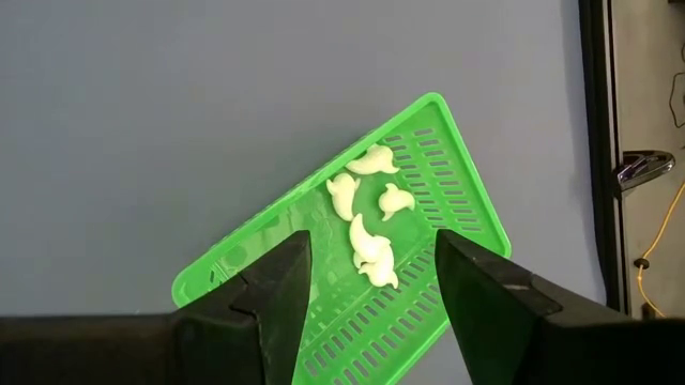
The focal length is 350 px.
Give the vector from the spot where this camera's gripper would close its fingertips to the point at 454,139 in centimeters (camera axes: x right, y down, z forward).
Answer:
(5.0, -4.6, 7.3)

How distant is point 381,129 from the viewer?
0.528 feet

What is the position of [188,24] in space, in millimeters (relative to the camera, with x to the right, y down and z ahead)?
(-76, -86, 175)

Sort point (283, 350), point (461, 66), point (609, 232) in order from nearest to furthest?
point (283, 350) → point (461, 66) → point (609, 232)

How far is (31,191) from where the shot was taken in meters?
0.153

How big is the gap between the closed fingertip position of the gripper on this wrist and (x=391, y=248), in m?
0.122

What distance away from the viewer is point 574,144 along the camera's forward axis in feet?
1.035

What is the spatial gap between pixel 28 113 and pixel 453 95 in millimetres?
244

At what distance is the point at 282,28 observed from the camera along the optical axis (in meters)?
0.196

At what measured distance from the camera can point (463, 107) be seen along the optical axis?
0.257 m

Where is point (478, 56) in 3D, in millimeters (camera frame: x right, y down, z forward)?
(106, -102, 259)

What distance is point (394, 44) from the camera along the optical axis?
0.228m

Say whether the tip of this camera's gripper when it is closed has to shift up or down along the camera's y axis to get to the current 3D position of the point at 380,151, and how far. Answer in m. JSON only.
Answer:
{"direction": "up", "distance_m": 0.043}

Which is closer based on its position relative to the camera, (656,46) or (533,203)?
(533,203)

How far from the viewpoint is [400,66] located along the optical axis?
0.231 m

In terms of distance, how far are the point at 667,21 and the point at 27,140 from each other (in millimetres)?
544

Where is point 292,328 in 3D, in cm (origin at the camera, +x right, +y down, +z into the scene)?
(-1.1, 3.2, 8.2)

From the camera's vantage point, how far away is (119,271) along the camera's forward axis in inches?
6.67

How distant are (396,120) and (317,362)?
0.145 m

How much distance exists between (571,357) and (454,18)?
25.0 cm

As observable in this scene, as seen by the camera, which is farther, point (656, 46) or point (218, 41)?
point (656, 46)

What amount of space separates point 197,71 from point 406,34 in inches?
5.36

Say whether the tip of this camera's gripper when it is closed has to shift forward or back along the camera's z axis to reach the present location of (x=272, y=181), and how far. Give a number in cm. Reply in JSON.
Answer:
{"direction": "forward", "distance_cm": 9.0}

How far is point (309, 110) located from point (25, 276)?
0.159 metres

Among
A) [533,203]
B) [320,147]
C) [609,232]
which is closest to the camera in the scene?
[320,147]

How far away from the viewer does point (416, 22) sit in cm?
23.4

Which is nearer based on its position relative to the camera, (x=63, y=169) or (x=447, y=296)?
(x=447, y=296)
